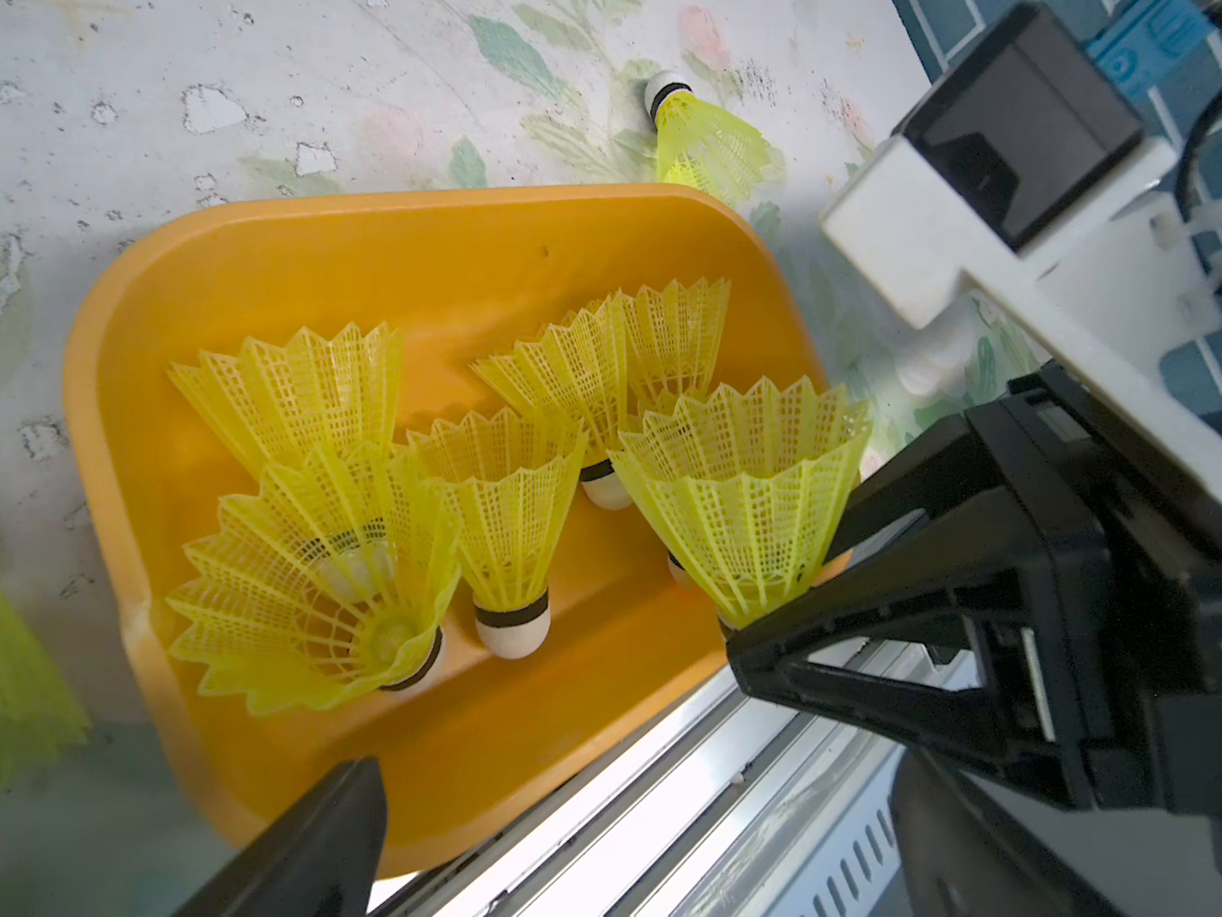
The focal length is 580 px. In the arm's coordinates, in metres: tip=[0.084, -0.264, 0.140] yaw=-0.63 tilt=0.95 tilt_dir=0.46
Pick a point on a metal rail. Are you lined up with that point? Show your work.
Metal rail: pixel (722, 778)
Going straight down, the gripper lands at: (433, 706)
Error right in the image ≈ 0.128 m
Error up in the image ≈ -0.033 m
Image right, in the arm's axes = (cos(yaw), sin(yaw)) = (cos(-0.63), sin(-0.63)) = (0.808, -0.589)
Image up, in the arm's axes = (-sin(yaw), cos(yaw)) = (0.589, 0.808)
Move = error right × image right + error up × image up = 0.128 × (0.808, -0.589) + (-0.033) × (0.589, 0.808) = (0.084, -0.102) m
Goal = tip + move = (0.084, -0.264) + (0.084, -0.102) = (0.168, -0.366) m
Distance to move = √(0.084² + (-0.102)²) = 0.132 m
Lined up (within 0.02 m)? 0.132 ≥ 0.02, so no
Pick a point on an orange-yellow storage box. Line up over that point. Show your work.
Orange-yellow storage box: pixel (383, 244)
Going straight down, the gripper lands at: (433, 706)
Error right in the image ≈ -0.042 m
Error up in the image ≈ 0.130 m
Image right, in the arm's axes = (cos(yaw), sin(yaw)) = (cos(-0.63), sin(-0.63)) = (0.808, -0.589)
Image up, in the arm's axes = (-sin(yaw), cos(yaw)) = (0.589, 0.808)
Move = error right × image right + error up × image up = -0.042 × (0.808, -0.589) + 0.130 × (0.589, 0.808) = (0.043, 0.130) m
Goal = tip + move = (0.084, -0.264) + (0.043, 0.130) = (0.127, -0.134) m
Distance to move = √(0.043² + 0.130²) = 0.137 m
Lined up before moving (within 0.02 m)? 0.137 ≥ 0.02, so no
